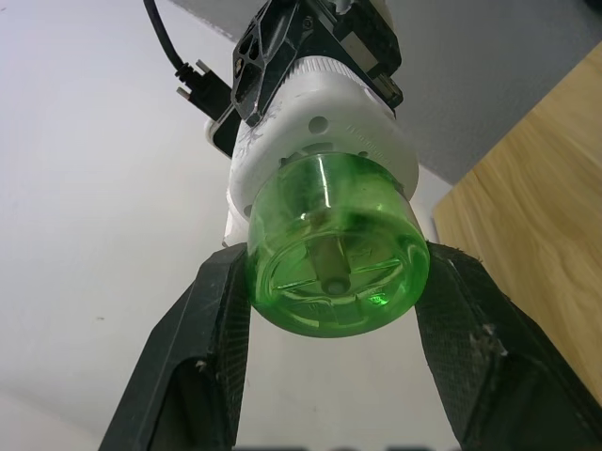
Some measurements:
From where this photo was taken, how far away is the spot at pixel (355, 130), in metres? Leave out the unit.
0.097
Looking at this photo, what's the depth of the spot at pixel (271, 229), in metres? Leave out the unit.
0.081
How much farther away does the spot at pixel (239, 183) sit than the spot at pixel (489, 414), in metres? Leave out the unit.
0.046
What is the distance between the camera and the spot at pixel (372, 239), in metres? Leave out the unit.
0.078
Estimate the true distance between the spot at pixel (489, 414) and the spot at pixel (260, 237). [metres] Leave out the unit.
0.055
